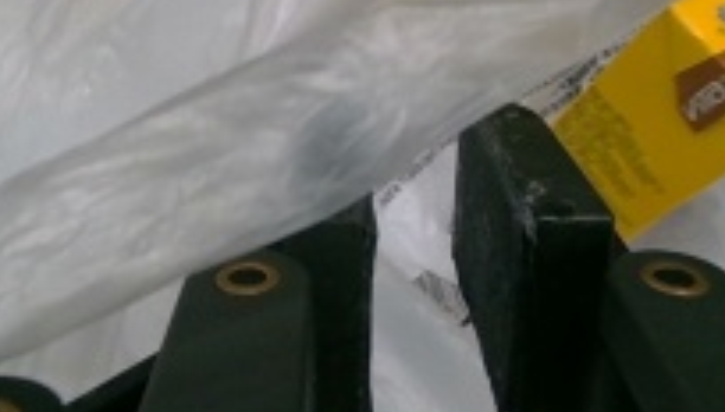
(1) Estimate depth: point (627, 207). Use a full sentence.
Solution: The camera is separated from point (627, 207) by 222 mm.
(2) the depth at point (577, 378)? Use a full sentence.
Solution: The camera is separated from point (577, 378) by 82 mm.
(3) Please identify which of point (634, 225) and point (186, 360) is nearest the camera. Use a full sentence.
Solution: Measured from the camera, the closer of point (634, 225) and point (186, 360) is point (186, 360).
